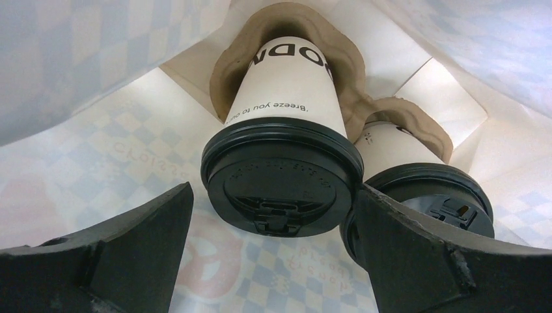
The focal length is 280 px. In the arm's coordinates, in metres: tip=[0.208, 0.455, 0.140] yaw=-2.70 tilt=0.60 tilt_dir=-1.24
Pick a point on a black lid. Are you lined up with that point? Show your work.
Black lid: at (282, 169)
Going straight down, the gripper lands at: (271, 189)
Error right in the picture ≈ 0.005 m
Error up in the picture ≈ 0.017 m
Picture right, in the arm's axes = (cos(yaw), sin(yaw)) = (cos(-2.70), sin(-2.70)) = (-0.904, -0.427)
Picture up, in the arm's axes = (-sin(yaw), cos(yaw)) = (0.427, -0.904)
Move = error right × picture right + error up × picture up = 0.005 × (-0.904, -0.427) + 0.017 × (0.427, -0.904) = (0.003, -0.018) m
Goal = tip + move = (0.208, 0.455) + (0.003, -0.018) = (0.211, 0.437) m
Length of the move = √(0.003² + (-0.018)²) = 0.018 m
Lined up (within 0.02 m)? 0.018 < 0.02, so yes
